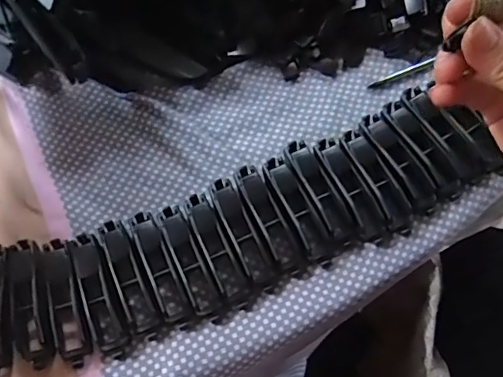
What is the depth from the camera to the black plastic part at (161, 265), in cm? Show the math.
Edges: (138, 215), (182, 324)
Actual span across the line of sight: about 7.1 cm
Span in the image = sqrt((182 - 138)^2 + (324 - 215)^2) = 118 px
Focal length: about 520 px
Depth = focal length * actual span / span in the image = 520 * 7.1 / 118 = 31.3 cm
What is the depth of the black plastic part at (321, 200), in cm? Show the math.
Edges: (294, 145), (349, 243)
Actual span across the line of sight: about 7.2 cm
Span in the image = sqrt((349 - 294)^2 + (243 - 145)^2) = 112 px
Depth = focal length * actual span / span in the image = 520 * 7.2 / 112 = 33.4 cm
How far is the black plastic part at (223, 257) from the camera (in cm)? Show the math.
Edges: (192, 196), (245, 304)
Actual span across the line of sight: about 7.3 cm
Span in the image = sqrt((245 - 192)^2 + (304 - 196)^2) = 120 px
Depth = focal length * actual span / span in the image = 520 * 7.3 / 120 = 31.6 cm
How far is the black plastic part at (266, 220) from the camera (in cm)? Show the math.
Edges: (241, 169), (298, 272)
Actual span across the line of sight: about 7.3 cm
Span in the image = sqrt((298 - 241)^2 + (272 - 169)^2) = 118 px
Depth = focal length * actual span / span in the image = 520 * 7.3 / 118 = 32.2 cm
